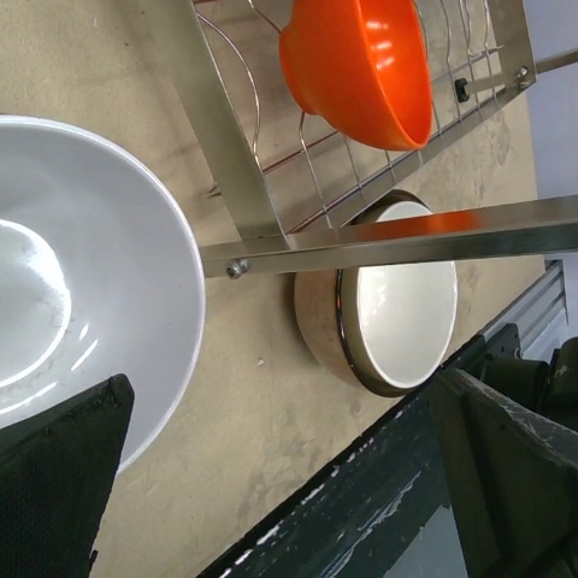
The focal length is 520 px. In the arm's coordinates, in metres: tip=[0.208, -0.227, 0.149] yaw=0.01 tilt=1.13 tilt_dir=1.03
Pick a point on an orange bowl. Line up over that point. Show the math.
Orange bowl: at (353, 47)
Going straight down, the gripper lands at: (190, 370)
Error right in the image ~ 0.065 m
Error up in the image ~ 0.135 m
Image right, in the arm's axes = (cos(yaw), sin(yaw)) = (cos(0.01), sin(0.01)) = (1.000, 0.010)
Image up, in the arm's axes = (-sin(yaw), cos(yaw)) = (-0.010, 1.000)
Move = error right * image right + error up * image up = 0.065 * (1.000, 0.010) + 0.135 * (-0.010, 1.000) = (0.064, 0.136) m
Target = tip + move = (0.208, -0.227) + (0.064, 0.136) = (0.272, -0.091) m
Distance to move = sqrt(0.064**2 + 0.136**2) = 0.150 m
Lined up already (within 0.02 m)? 0.150 >= 0.02, so no
